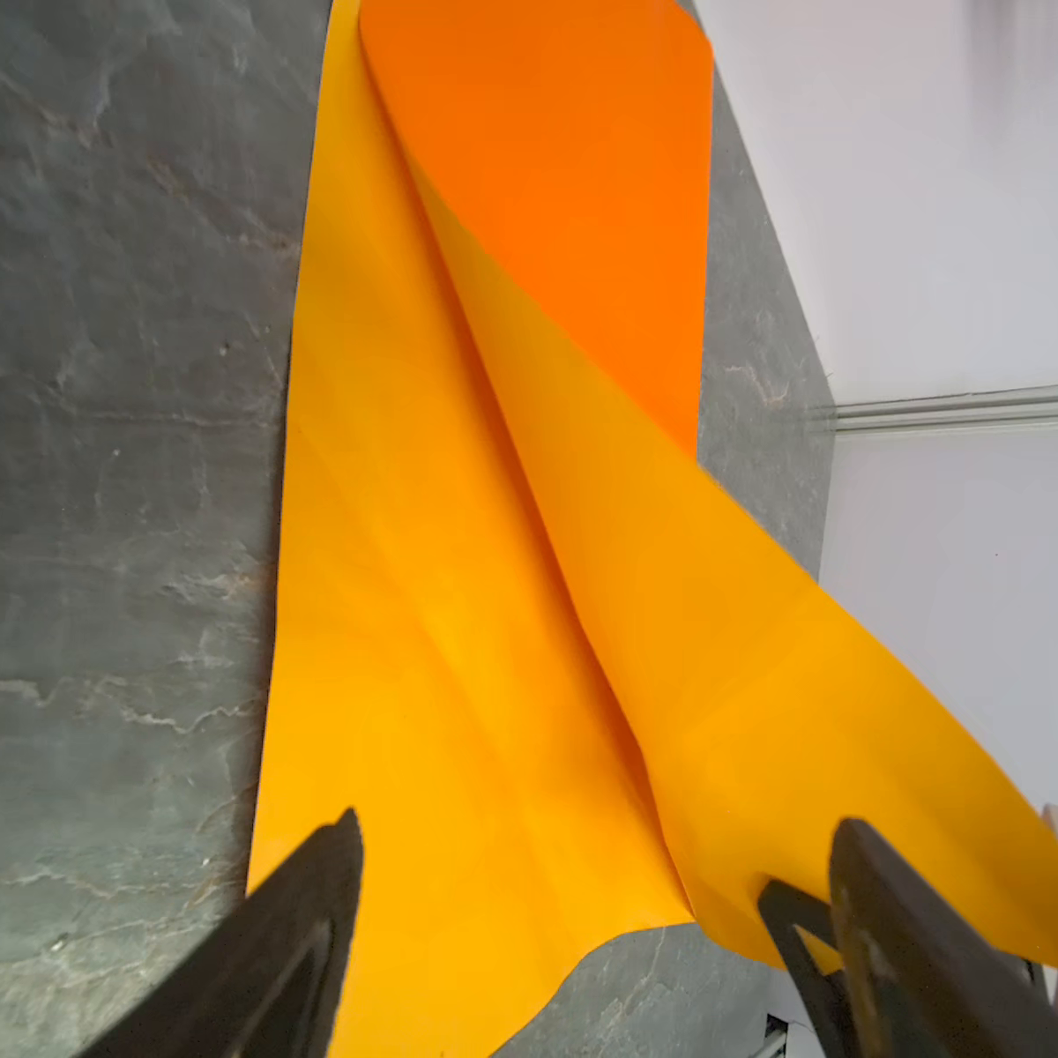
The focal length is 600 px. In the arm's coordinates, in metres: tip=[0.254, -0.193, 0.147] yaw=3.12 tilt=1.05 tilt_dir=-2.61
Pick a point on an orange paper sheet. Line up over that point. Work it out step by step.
Orange paper sheet: pixel (513, 685)
Where the gripper would land: (179, 716)
Gap right in the image ≈ 0.130 m
Gap up in the image ≈ -0.018 m, ignoring height (the point only appears above the landing spot because of the viewpoint)
Image right, in the arm's axes = (cos(yaw), sin(yaw)) = (cos(3.12), sin(3.12)) = (-1.000, 0.022)
Image up, in the arm's axes = (-sin(yaw), cos(yaw)) = (-0.022, -1.000)
Move = gap right × image right + gap up × image up = 0.130 × (-1.000, 0.022) + (-0.018) × (-0.022, -1.000) = (-0.130, 0.021) m
Goal = tip + move = (0.254, -0.193) + (-0.130, 0.021) = (0.124, -0.172) m
Distance to move = √((-0.130)² + 0.021²) = 0.132 m
Lined up already (within 0.02 m)? 0.132 ≥ 0.02, so no
